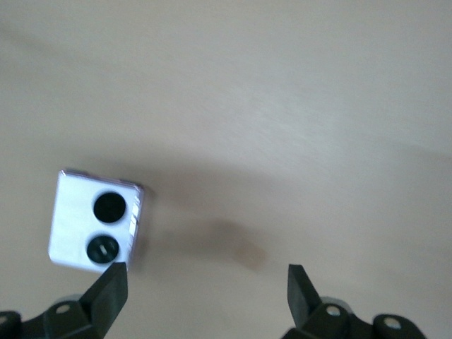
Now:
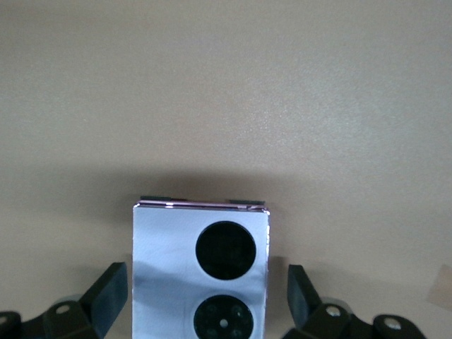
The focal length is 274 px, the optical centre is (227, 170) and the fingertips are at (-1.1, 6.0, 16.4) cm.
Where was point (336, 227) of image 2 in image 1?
[185, 209]
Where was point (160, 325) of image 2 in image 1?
[66, 246]
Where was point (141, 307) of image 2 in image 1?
[56, 235]
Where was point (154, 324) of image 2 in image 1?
[62, 245]
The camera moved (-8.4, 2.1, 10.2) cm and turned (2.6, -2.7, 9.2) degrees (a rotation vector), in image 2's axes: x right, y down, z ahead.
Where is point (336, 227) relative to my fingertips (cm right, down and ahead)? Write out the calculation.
In image 1: (185, 209)
Lens distortion: small
With the camera's turn undone = (185, 209) rotated by (-2.6, 2.7, -9.2) degrees = (206, 227)
Parallax in x = 206 − 336 = -130 px
Pixels from centre = 206 − 227 = -21 px
Depth = (focal length × move right − pixels from centre × move ahead) ÷ parallax = (274 × (-8.4) − (-21) × 10.2) ÷ (-130) = (-2301.6 − (-214.2)) ÷ (-130) = -2087.4 ÷ (-130) = 16.1 cm
Right of the camera = (x − centre x) × depth ÷ focal length = (336 − 227) × 16.1 ÷ 274 = 6.4 cm
Down from the camera = (y − centre y) × depth ÷ focal length = (227 − 170) × 16.1 ÷ 274 = 3.3 cm
From the fingertips = (right, down, depth) − fingertips = (6.4, 3.3, 16.1) − (-1.1, 6.0, 16.4) = (7.5, -2.7, -0.3) cm
Between the fingers? no
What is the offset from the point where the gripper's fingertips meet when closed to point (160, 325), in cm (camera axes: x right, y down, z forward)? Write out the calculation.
In image 1: (66, 246)
Lens distortion: small
With the camera's turn undone = (66, 246) rotated by (-2.6, 2.7, -9.2) degrees = (95, 281)
Parallax in x = 95 − 160 = -65 px
Pixels from centre = 95 − 227 = -132 px
Depth = (focal length × move right − pixels from centre × move ahead) ÷ parallax = (274 × (-8.4) − (-132) × 10.2) ÷ (-65) = (-2301.6 − (-1346.4)) ÷ (-65) = -955.2 ÷ (-65) = 14.7 cm
Right of the camera = (x − centre x) × depth ÷ focal length = (160 − 227) × 14.7 ÷ 274 = -3.6 cm
Down from the camera = (y − centre y) × depth ÷ focal length = (325 − 170) × 14.7 ÷ 274 = 8.3 cm
From the fingertips = (right, down, depth) − fingertips = (-3.6, 8.3, 14.7) − (-1.1, 6.0, 16.4) = (-2.5, 2.3, -1.7) cm
Between the fingers? no
